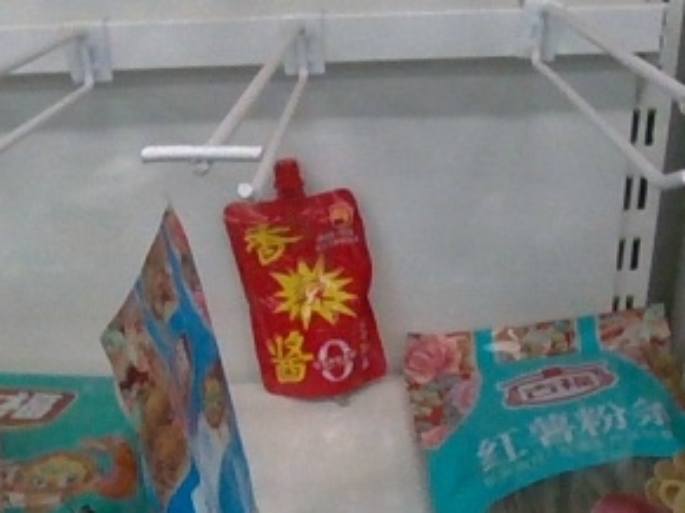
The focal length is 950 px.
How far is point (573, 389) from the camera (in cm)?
64.4
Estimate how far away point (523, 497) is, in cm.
56.5
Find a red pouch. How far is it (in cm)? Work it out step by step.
Location: (300, 243)
Endpoints: (246, 292), (370, 263)
Span in pixels = √((370 - 246)² + (292 - 263)²) = 127 px
Physical span ≈ 9.2 cm
Depth = focal length · physical span / span in pixels = 950 · 9.2 / 127 = 68.8 cm
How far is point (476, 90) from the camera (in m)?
0.643
